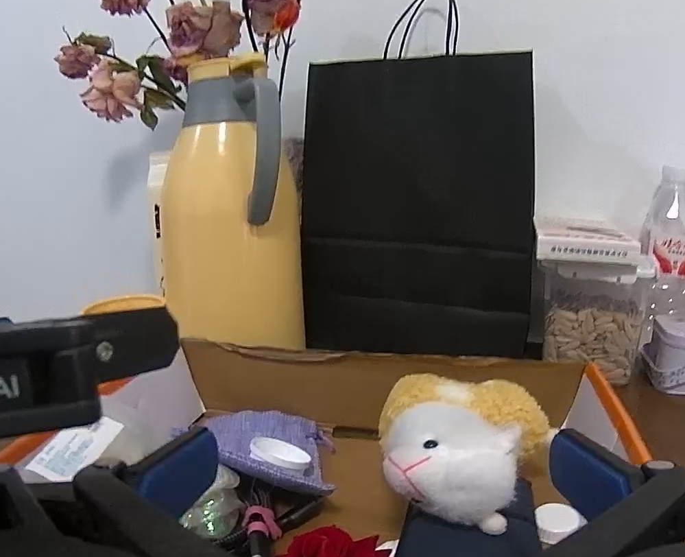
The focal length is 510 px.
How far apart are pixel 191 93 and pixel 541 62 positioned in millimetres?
392

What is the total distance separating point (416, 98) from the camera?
50.0 centimetres

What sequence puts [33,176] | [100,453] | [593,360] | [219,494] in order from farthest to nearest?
[33,176] > [593,360] > [219,494] > [100,453]

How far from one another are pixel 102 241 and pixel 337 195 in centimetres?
53.0

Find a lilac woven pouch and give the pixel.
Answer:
(253, 431)

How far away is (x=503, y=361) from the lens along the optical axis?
0.345m

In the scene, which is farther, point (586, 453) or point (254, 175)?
point (254, 175)

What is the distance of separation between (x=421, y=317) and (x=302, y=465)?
25.8 centimetres

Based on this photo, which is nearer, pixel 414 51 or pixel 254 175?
pixel 254 175

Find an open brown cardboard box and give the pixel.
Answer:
(273, 373)

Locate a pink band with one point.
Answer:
(260,524)

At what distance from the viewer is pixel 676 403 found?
40.1 cm

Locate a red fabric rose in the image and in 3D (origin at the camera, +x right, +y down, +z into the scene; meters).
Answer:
(332, 551), at (-0.007, 0.121, 0.205)

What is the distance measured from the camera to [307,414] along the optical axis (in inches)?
15.53

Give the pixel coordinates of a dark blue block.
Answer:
[453,541]

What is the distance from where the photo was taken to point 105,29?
77.1 cm

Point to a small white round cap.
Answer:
[280,453]

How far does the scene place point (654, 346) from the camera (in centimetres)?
44.4

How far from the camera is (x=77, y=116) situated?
833 millimetres

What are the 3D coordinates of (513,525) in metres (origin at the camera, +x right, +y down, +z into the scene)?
(0.081, 0.119, 0.216)

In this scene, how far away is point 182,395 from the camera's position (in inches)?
15.35

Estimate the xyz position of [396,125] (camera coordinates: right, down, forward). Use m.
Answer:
(0.054, -0.160, 0.513)

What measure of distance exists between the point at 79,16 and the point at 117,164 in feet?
1.085
